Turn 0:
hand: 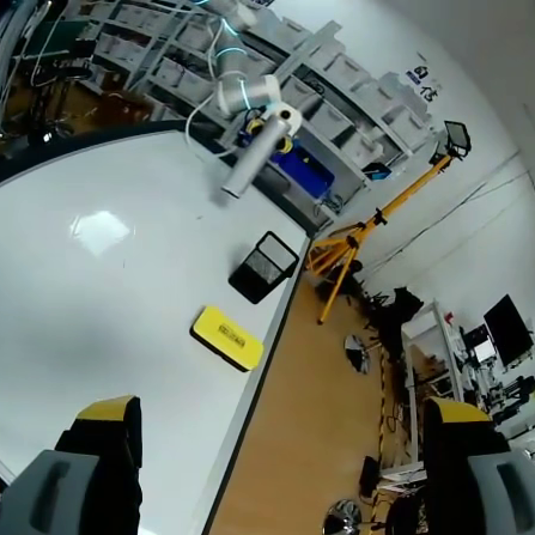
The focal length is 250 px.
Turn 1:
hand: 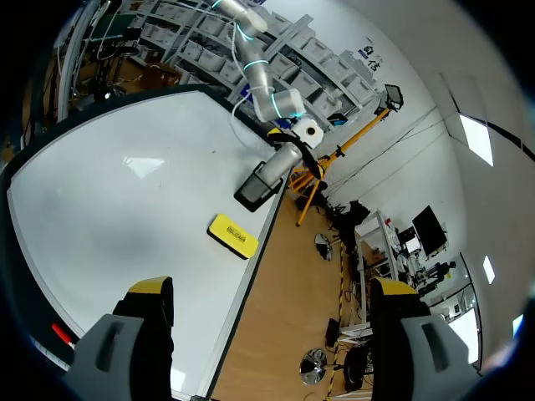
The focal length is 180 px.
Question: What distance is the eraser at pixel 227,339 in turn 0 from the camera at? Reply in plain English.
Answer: The eraser at pixel 227,339 in turn 0 sits 35.3 cm from the camera.

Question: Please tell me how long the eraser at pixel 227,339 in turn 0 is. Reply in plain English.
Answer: The estimate for the length of the eraser at pixel 227,339 in turn 0 is 11.2 cm.

